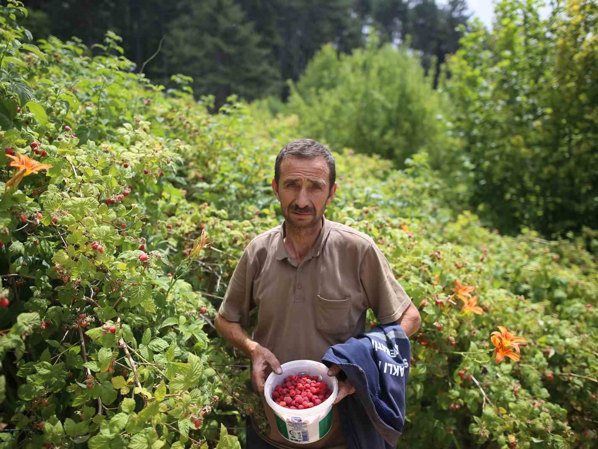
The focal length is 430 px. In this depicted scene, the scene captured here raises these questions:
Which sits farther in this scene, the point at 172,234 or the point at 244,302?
the point at 172,234

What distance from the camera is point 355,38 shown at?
3824cm

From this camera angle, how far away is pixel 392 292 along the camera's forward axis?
2.01m

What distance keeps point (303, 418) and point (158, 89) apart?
2725mm

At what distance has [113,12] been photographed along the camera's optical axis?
24.2 meters

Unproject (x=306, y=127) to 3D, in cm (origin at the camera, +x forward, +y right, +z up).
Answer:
(1068, 18, 240)

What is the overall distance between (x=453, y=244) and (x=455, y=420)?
1469 mm

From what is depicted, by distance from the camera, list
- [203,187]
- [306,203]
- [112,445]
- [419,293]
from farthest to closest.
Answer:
1. [203,187]
2. [419,293]
3. [306,203]
4. [112,445]

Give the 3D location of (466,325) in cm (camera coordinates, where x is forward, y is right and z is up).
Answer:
(248, 97, -58)

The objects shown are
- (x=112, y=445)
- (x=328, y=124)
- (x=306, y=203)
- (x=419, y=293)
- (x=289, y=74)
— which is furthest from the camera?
(x=289, y=74)

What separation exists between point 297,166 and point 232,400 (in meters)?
1.16

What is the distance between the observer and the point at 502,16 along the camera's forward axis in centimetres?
686

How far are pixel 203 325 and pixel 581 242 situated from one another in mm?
4235

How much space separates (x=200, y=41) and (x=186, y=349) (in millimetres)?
25940

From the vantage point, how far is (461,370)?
7.77 feet

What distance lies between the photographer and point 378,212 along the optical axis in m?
3.47

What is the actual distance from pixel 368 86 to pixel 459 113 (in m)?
2.96

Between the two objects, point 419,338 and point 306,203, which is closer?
point 306,203

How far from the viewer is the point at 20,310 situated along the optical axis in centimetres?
174

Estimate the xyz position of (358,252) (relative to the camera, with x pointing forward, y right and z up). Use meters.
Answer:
(2.01, 0.28, -0.13)

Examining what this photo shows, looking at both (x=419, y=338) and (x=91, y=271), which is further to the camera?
(x=419, y=338)

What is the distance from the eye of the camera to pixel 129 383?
169cm

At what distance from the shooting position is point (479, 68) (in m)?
7.13
